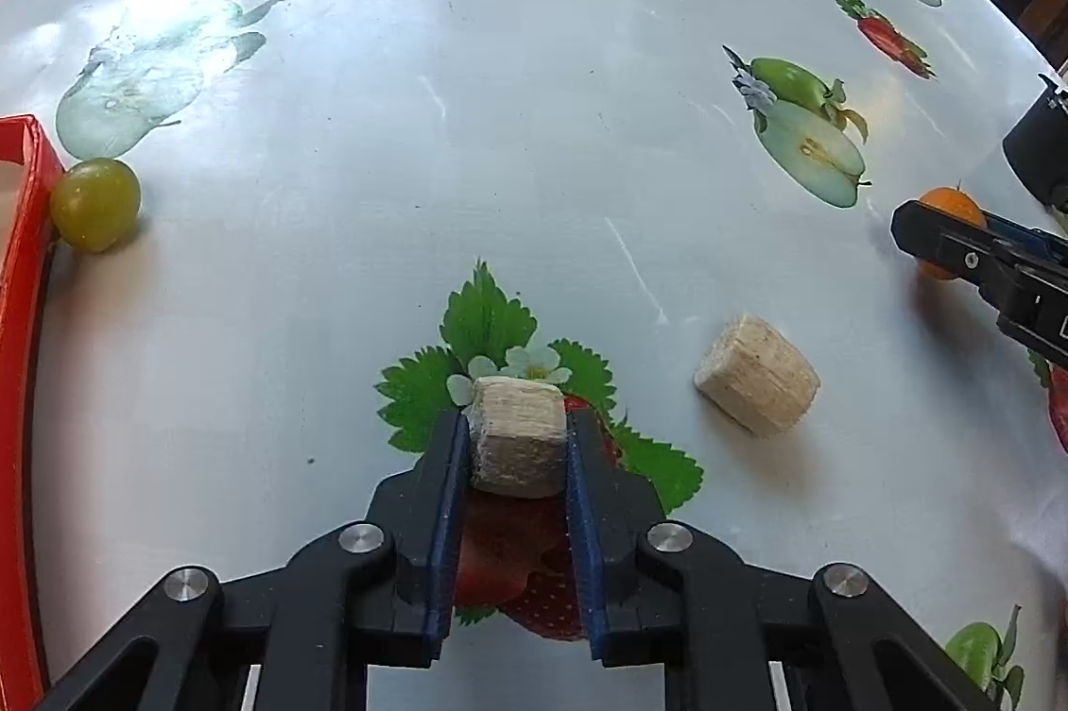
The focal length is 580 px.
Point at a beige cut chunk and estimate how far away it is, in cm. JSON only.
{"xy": [516, 434], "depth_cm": 10.9}
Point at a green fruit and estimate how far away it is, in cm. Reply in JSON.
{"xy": [96, 217], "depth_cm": 12.7}
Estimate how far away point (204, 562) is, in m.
0.10
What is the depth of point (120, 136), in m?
0.16
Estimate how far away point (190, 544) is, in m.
0.11
